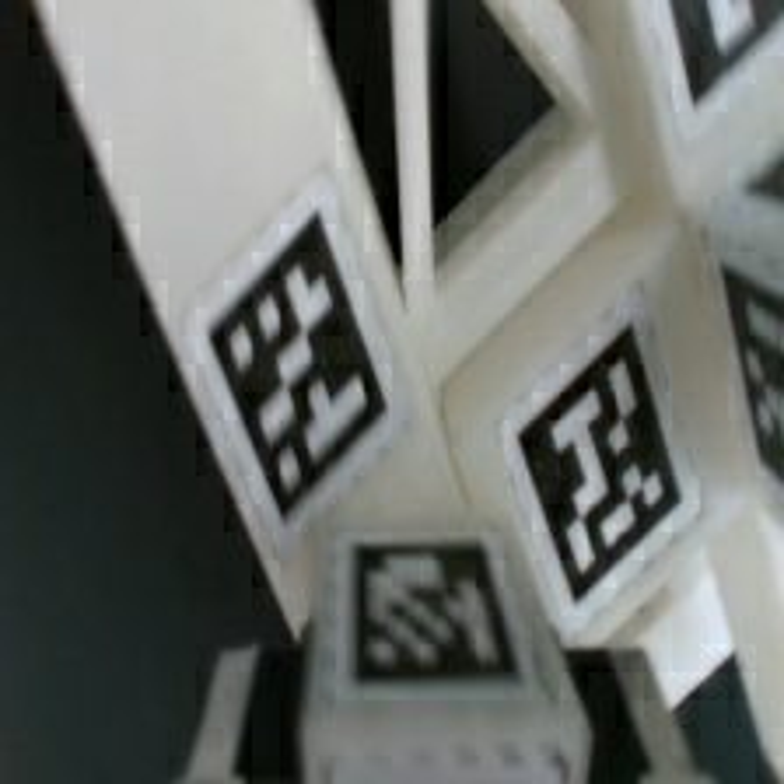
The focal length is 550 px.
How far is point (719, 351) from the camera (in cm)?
8.7
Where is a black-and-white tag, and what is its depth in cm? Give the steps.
Pixel: (292, 351)
Edges: (215, 391), (380, 333)
Apparent span = √((380 − 215)² + (391 − 333)²) = 175 px
True span ≈ 2.6 cm
Distance from the camera = focal length × true span / apparent span = 550 × 2.6 / 175 = 8.2 cm
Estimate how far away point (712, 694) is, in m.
0.210
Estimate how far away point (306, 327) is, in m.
0.084
